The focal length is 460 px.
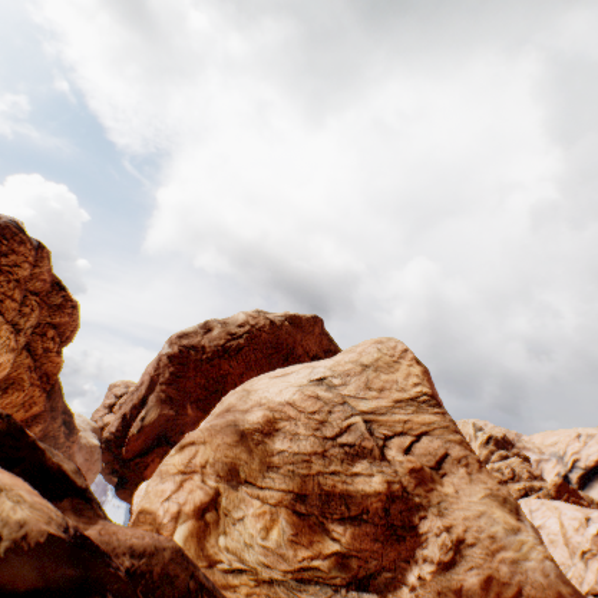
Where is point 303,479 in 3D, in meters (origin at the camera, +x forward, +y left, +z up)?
(27.17, -0.20, -10.24)

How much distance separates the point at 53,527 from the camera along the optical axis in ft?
9.58

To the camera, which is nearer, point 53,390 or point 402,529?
point 402,529

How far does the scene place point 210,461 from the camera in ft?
93.3

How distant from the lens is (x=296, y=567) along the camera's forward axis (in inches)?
964

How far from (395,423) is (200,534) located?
1411 cm

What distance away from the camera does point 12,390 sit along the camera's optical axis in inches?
1141

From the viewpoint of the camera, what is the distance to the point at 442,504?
2751 cm

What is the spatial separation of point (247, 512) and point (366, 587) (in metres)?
7.06

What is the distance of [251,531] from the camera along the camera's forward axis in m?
25.5

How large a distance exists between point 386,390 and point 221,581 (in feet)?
55.8

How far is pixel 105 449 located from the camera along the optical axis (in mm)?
50760

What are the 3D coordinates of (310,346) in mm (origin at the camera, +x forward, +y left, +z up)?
(59917, -1382, -5954)

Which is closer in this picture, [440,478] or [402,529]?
[402,529]

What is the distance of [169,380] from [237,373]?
7346 millimetres

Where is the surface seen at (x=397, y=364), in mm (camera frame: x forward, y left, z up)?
(38019, -7974, -5254)

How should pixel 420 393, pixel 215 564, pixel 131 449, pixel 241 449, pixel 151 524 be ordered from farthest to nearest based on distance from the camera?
pixel 131 449 → pixel 420 393 → pixel 241 449 → pixel 151 524 → pixel 215 564

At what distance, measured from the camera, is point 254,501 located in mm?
26740

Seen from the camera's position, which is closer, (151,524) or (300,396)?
(151,524)

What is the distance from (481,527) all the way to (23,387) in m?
28.5

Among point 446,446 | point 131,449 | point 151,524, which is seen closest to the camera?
point 151,524

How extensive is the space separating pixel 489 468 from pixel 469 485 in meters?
49.7

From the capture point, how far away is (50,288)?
31.3 metres
